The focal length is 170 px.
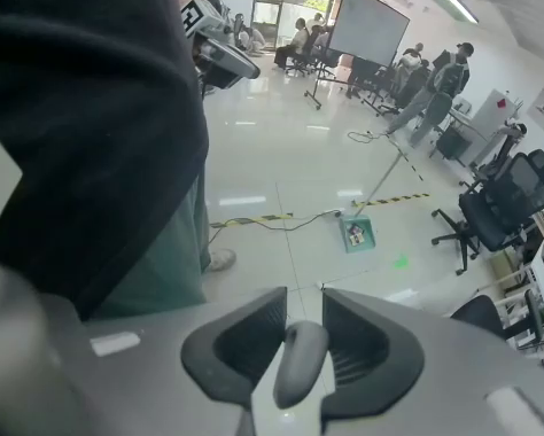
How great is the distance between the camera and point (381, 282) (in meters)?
0.957

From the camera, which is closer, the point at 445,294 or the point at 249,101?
the point at 445,294

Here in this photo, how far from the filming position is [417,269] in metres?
0.997

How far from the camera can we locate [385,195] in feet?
4.498

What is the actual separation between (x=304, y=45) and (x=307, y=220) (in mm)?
3860

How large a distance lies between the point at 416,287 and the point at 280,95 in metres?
2.939

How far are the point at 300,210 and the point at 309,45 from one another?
150.24 inches

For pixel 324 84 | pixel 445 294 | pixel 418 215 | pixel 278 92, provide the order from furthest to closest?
1. pixel 324 84
2. pixel 278 92
3. pixel 418 215
4. pixel 445 294

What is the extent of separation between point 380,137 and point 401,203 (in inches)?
48.77

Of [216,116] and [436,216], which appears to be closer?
[436,216]

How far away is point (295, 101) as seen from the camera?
2256 millimetres

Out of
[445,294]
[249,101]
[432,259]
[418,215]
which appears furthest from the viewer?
[249,101]

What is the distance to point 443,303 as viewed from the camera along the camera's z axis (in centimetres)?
83.8

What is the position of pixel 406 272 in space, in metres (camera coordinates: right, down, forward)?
(0.949, 0.416, 0.988)

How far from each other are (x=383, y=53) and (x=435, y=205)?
7.925ft

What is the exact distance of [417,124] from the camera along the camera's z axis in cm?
243.2

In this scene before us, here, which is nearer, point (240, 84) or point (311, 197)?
point (311, 197)

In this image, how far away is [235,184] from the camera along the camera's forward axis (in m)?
1.322

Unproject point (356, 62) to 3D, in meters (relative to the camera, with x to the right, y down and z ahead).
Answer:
(1.568, -3.170, 2.444)

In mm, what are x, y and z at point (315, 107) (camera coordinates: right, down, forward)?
(587, -1646, 2215)

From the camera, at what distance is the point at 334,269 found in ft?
3.312

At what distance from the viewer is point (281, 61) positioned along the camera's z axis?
3079mm

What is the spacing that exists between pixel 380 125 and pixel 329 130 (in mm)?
1120
